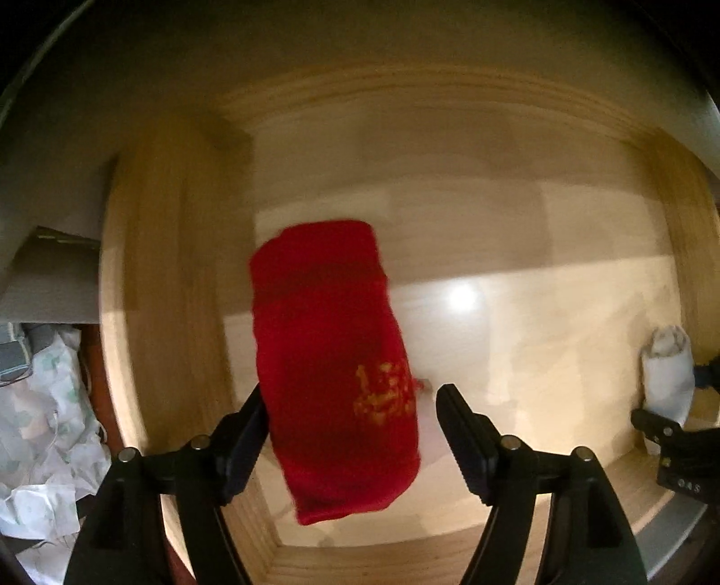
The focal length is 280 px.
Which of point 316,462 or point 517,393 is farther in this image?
point 517,393

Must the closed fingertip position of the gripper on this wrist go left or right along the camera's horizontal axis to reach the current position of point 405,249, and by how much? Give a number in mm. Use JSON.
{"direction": "right", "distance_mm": 25}

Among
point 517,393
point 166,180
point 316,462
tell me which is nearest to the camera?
point 316,462

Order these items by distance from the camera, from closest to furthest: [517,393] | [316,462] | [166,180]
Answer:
[316,462] < [166,180] < [517,393]

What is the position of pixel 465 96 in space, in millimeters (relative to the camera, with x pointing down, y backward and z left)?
(-128, -120, -67)

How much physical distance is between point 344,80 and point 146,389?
0.173 meters

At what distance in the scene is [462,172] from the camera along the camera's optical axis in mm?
131

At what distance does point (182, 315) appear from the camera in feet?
0.394

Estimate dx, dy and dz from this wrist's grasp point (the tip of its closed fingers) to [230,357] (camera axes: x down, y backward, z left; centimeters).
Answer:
(-0.9, -0.5, 6.7)

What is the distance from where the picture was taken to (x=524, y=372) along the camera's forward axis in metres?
0.127

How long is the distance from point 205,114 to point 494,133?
0.170 metres

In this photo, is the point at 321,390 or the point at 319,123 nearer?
the point at 321,390

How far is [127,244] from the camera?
83mm

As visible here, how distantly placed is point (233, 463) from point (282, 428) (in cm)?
2.4

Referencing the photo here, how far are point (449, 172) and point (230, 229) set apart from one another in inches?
4.90

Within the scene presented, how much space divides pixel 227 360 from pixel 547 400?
0.599 ft

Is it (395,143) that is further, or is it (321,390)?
(395,143)

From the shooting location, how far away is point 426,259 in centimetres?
13.2

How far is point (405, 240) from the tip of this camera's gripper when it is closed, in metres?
0.073

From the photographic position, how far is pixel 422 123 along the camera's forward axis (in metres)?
0.133

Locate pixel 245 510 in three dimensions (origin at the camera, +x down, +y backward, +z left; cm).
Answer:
(12.5, -12.8, 6.8)

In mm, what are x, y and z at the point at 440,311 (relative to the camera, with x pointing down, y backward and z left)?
(1, -131, -41)

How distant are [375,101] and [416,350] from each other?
0.464 ft

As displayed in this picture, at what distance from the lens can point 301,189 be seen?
136 mm

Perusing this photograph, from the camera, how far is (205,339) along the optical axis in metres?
0.134

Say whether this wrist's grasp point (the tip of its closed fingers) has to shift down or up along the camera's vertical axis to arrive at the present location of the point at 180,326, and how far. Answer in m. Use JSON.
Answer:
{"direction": "up", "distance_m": 0.027}

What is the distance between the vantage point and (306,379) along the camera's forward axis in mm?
92
